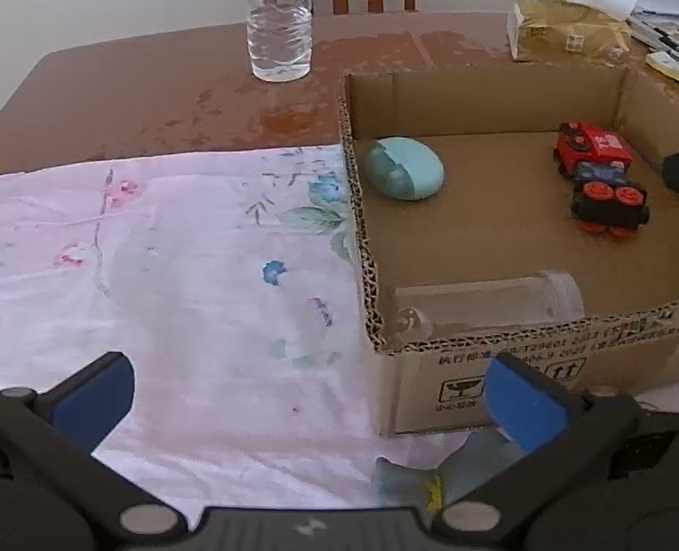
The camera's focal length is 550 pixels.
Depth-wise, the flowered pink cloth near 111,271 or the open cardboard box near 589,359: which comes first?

The open cardboard box

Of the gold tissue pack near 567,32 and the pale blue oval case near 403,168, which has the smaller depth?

The pale blue oval case

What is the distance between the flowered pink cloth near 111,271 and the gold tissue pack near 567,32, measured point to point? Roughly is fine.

About 487 millimetres

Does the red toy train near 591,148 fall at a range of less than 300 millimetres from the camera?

No

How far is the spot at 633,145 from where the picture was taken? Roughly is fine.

About 401 millimetres

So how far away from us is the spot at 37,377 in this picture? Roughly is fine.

About 278 millimetres

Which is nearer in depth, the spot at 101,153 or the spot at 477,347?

The spot at 477,347

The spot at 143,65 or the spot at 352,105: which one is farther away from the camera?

The spot at 143,65

